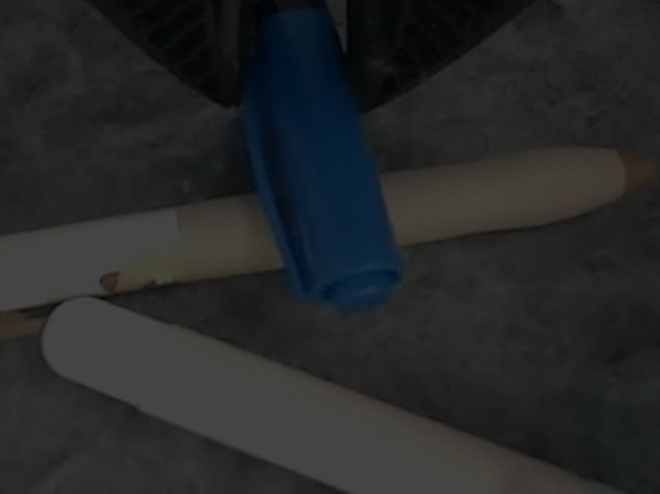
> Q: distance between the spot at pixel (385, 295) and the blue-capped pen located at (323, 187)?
16mm
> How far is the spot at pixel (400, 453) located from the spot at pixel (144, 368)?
35mm
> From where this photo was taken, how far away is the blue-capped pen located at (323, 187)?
109mm
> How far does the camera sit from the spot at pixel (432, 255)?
127mm
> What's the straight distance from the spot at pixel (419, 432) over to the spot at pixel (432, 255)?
27mm
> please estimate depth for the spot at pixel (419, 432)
113mm
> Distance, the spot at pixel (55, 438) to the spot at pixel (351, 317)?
45mm
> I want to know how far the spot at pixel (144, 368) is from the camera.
111mm
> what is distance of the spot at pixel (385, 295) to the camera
108mm
